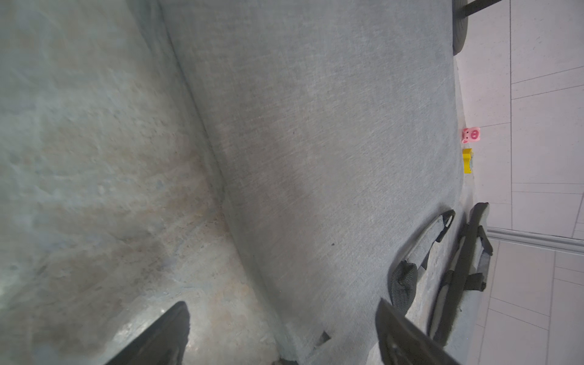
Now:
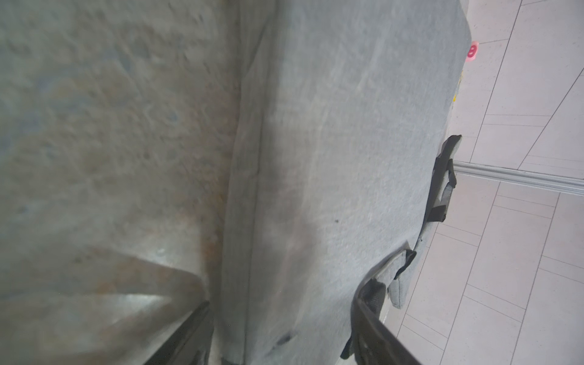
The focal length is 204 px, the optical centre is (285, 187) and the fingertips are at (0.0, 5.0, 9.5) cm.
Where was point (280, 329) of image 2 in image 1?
[316, 332]
